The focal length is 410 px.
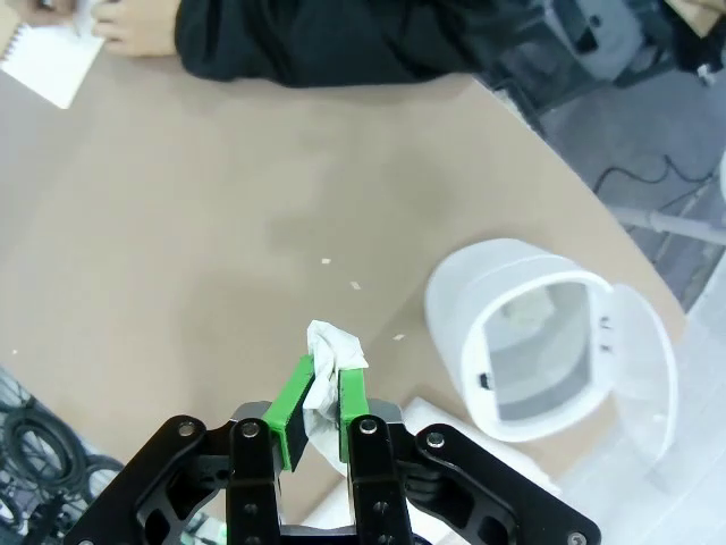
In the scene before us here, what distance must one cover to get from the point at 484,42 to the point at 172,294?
368mm

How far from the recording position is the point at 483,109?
353 millimetres

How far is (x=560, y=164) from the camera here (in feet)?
1.219

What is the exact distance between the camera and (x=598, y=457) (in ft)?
4.490

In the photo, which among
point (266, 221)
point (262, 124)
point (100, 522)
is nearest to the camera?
point (100, 522)

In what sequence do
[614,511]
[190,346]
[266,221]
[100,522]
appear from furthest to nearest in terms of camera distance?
[614,511] → [190,346] → [266,221] → [100,522]

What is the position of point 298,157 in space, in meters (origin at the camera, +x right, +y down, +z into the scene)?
(-0.059, -0.112, 0.356)

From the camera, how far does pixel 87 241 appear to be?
14.23 inches

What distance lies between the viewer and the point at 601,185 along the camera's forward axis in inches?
50.14

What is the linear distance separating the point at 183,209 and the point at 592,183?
53.59 inches

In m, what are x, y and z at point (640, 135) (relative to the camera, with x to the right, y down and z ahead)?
(1.030, -0.547, 1.228)

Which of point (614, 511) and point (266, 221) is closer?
point (266, 221)

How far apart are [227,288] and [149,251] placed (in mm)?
89

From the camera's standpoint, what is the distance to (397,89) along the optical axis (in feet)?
1.128

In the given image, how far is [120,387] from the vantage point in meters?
0.409

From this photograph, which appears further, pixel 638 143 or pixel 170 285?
pixel 638 143

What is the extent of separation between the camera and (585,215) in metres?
0.387

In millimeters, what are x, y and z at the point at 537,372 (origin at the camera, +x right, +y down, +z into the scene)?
(165, 86, 364)

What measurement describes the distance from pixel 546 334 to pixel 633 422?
15.3 cm

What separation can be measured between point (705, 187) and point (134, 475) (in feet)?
6.534

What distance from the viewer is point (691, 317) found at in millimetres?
1343

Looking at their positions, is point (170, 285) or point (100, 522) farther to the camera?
point (170, 285)

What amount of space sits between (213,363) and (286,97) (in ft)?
0.897
